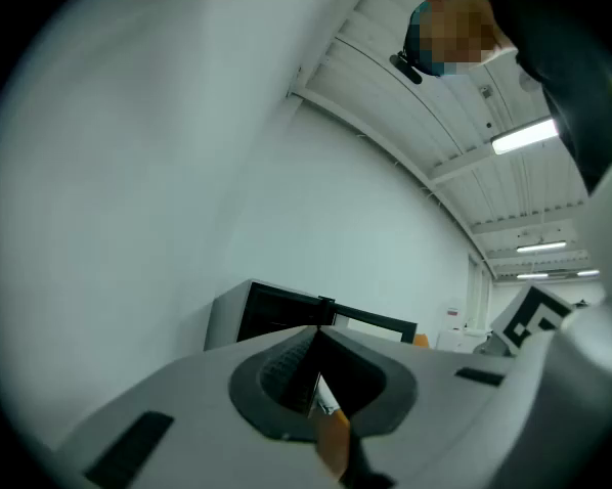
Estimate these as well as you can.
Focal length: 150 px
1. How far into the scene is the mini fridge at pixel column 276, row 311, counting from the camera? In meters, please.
0.683 m
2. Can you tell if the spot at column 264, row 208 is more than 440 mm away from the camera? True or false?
true
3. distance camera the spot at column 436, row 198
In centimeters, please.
194.5 cm
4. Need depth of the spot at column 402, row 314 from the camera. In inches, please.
57.2 in
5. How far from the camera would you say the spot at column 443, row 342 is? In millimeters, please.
1630 mm
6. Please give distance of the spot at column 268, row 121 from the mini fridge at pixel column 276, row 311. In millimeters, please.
1451 mm
